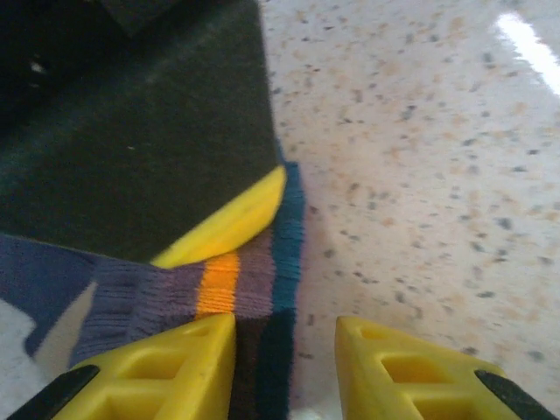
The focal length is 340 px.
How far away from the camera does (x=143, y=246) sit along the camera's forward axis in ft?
0.221

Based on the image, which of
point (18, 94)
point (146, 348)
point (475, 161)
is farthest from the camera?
point (475, 161)

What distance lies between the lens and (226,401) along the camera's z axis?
0.083 m

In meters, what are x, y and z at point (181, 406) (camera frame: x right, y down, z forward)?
(-0.015, 0.031, 0.053)

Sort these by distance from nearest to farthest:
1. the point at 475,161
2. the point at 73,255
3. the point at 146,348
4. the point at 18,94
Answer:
the point at 18,94
the point at 146,348
the point at 475,161
the point at 73,255

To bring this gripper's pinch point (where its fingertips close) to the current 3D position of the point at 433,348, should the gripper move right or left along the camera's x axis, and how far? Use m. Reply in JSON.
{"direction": "right", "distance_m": 0.031}

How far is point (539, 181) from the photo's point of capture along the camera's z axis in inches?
3.38

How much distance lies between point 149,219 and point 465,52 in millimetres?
97

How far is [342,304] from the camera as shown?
4.23 inches

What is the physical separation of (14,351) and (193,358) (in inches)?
7.81

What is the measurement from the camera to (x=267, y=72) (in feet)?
0.185

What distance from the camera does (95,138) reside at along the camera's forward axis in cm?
4.6

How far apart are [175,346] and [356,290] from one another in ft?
0.189

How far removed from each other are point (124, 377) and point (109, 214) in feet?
0.099

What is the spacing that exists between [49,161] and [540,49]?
11.4cm

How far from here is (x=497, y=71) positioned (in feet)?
0.304

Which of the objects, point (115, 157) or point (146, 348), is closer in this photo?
point (115, 157)

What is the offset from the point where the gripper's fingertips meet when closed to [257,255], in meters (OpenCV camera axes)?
(-0.008, -0.020, 0.009)

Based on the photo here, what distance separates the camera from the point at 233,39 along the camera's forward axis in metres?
0.049

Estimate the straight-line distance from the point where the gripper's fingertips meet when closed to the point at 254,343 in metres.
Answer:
0.013

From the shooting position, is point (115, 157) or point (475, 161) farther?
point (475, 161)

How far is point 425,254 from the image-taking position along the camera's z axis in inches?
3.83

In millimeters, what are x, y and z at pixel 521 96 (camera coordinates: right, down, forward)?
(64, -30, 89)

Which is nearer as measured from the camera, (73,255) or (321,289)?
(321,289)

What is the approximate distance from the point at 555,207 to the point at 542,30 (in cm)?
4.7

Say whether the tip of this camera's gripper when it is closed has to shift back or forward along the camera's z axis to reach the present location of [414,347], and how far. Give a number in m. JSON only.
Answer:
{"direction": "back", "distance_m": 0.023}

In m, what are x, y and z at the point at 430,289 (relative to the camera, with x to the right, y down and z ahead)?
(0.042, 0.022, 0.096)
